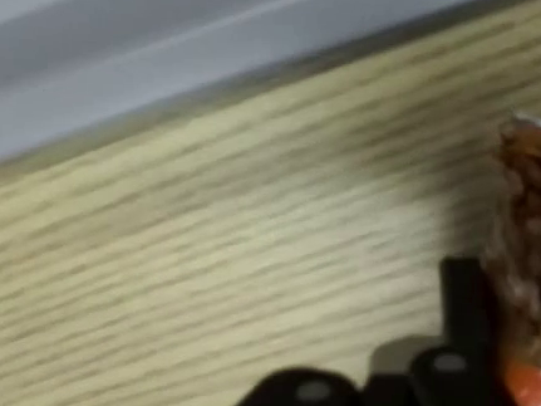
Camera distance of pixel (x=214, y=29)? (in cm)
14.9
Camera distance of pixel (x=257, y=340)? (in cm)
19.3
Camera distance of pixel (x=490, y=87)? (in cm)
16.3
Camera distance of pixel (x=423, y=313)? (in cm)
18.4
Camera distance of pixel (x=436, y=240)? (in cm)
17.7
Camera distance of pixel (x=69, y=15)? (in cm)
16.5
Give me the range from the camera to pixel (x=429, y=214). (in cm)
17.5
